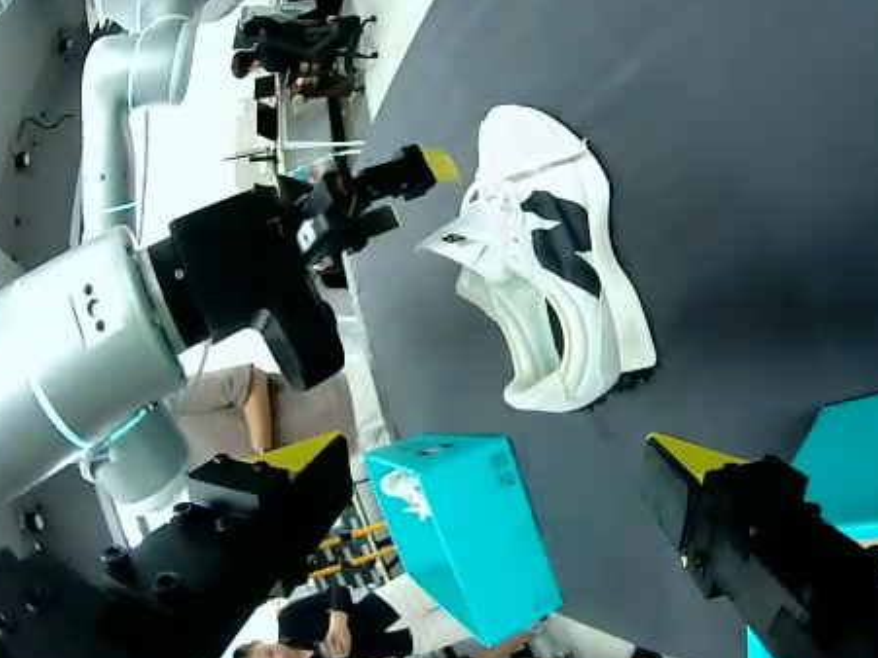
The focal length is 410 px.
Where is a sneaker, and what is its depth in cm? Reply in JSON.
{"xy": [528, 242], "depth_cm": 31.8}
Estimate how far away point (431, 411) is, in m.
0.760
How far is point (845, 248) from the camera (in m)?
0.185
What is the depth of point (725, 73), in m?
0.229
